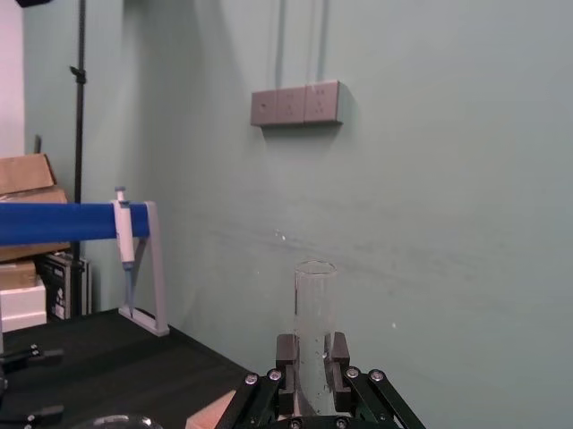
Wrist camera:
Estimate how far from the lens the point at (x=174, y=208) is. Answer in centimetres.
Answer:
123.8 cm
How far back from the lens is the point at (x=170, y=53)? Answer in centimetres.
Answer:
121.2 cm
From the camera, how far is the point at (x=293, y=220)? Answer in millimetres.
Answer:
911 mm
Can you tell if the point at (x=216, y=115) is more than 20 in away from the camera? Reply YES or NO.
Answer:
YES
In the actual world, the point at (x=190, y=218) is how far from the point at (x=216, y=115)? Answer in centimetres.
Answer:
34.9 cm
